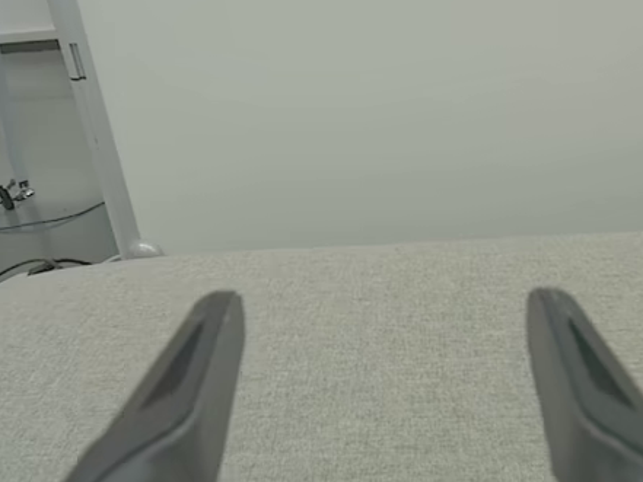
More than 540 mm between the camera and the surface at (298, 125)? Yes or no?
yes
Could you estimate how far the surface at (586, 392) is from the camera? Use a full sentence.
Measured from the camera, the surface at (586, 392) is 85 mm away.
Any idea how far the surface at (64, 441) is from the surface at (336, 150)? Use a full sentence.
As the crow flies, the surface at (64, 441) to the surface at (336, 150) is 430 mm.
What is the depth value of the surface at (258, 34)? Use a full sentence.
Looking through the camera, the surface at (258, 34) is about 654 mm away.
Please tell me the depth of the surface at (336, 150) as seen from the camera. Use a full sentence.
From where the picture was taken, the surface at (336, 150) is about 696 mm away.
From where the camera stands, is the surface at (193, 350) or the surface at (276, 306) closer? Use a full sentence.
Of the surface at (193, 350) and the surface at (276, 306), the one in front from the camera's view is the surface at (193, 350).
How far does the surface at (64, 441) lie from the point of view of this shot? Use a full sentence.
The distance from the camera to the surface at (64, 441) is 329 mm.
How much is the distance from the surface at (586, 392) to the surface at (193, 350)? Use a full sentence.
The distance separating the surface at (586, 392) and the surface at (193, 350) is roughly 50 mm.
